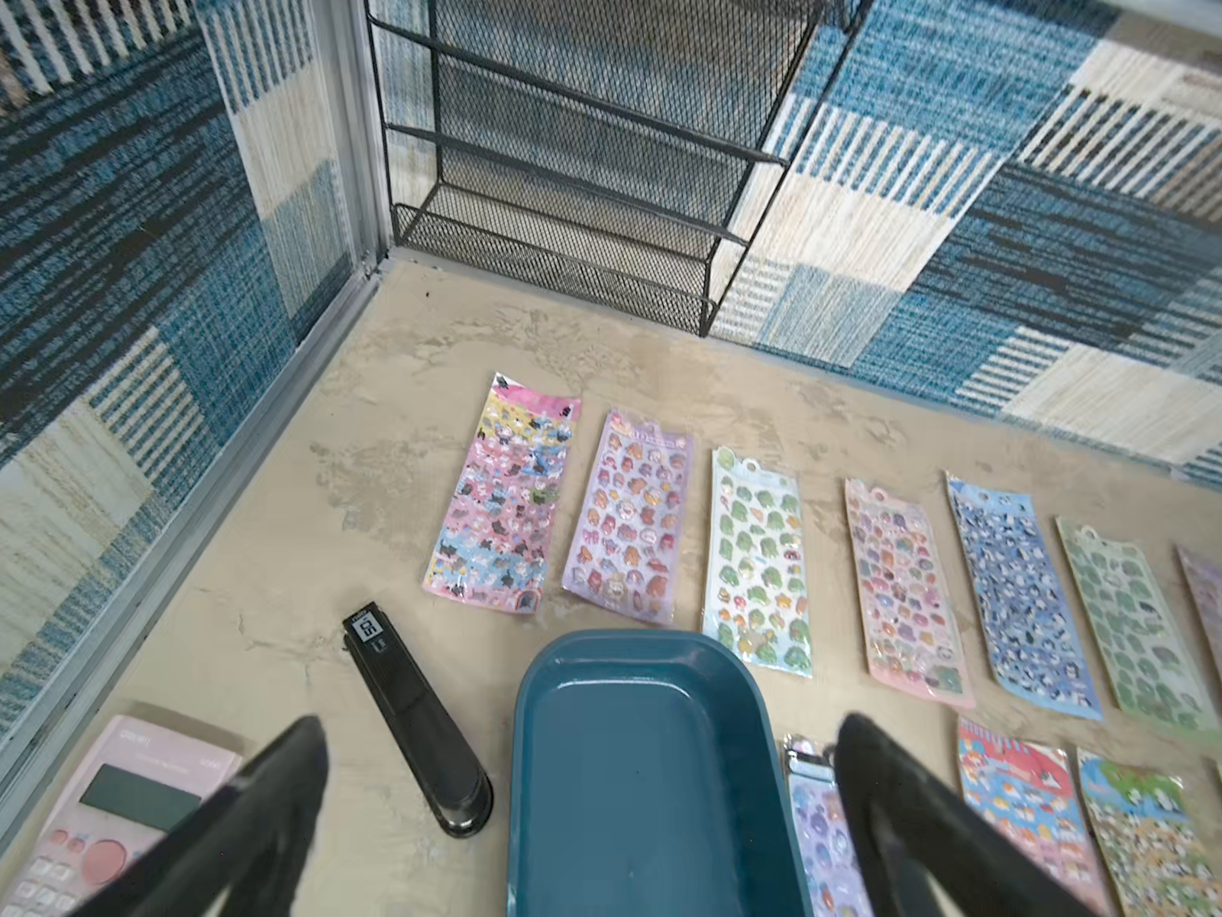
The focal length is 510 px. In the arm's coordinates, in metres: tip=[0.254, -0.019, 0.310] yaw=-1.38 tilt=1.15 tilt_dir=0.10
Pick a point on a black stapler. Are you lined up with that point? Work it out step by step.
Black stapler: pixel (422, 730)
Spot straight below the gripper: (493, 837)
Offset right in the image ≈ -0.049 m
Offset up in the image ≈ 0.044 m
Image right, in the arm's axes = (cos(yaw), sin(yaw)) = (cos(-1.38), sin(-1.38)) = (0.190, -0.982)
Image up, in the arm's axes = (-sin(yaw), cos(yaw)) = (0.982, 0.190)
Move = offset right × image right + offset up × image up = -0.049 × (0.190, -0.982) + 0.044 × (0.982, 0.190) = (0.034, 0.056) m
Target = tip + move = (0.254, -0.019) + (0.034, 0.056) = (0.288, 0.037) m
Length of the move = √(0.034² + 0.056²) = 0.066 m
Lined up (within 0.02 m)? 0.066 ≥ 0.02, so no
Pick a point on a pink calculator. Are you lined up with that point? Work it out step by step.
Pink calculator: pixel (113, 801)
Spot straight below the gripper: (493, 837)
Offset right in the image ≈ -0.215 m
Offset up in the image ≈ 0.013 m
Image right, in the arm's axes = (cos(yaw), sin(yaw)) = (cos(-1.38), sin(-1.38)) = (0.190, -0.982)
Image up, in the arm's axes = (-sin(yaw), cos(yaw)) = (0.982, 0.190)
Move = offset right × image right + offset up × image up = -0.215 × (0.190, -0.982) + 0.013 × (0.982, 0.190) = (-0.028, 0.214) m
Target = tip + move = (0.254, -0.019) + (-0.028, 0.214) = (0.226, 0.195) m
Length of the move = √((-0.028)² + 0.214²) = 0.216 m
Lined up (within 0.02 m)? 0.216 ≥ 0.02, so no
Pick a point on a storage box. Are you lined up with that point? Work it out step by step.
Storage box: pixel (653, 778)
Spot straight below the gripper: (493, 837)
Offset right in the image ≈ 0.107 m
Offset up in the image ≈ 0.032 m
Image right, in the arm's axes = (cos(yaw), sin(yaw)) = (cos(-1.38), sin(-1.38)) = (0.190, -0.982)
Image up, in the arm's axes = (-sin(yaw), cos(yaw)) = (0.982, 0.190)
Move = offset right × image right + offset up × image up = 0.107 × (0.190, -0.982) + 0.032 × (0.982, 0.190) = (0.052, -0.099) m
Target = tip + move = (0.254, -0.019) + (0.052, -0.099) = (0.306, -0.118) m
Length of the move = √(0.052² + (-0.099)²) = 0.112 m
Lined up (within 0.02 m)? 0.112 ≥ 0.02, so no
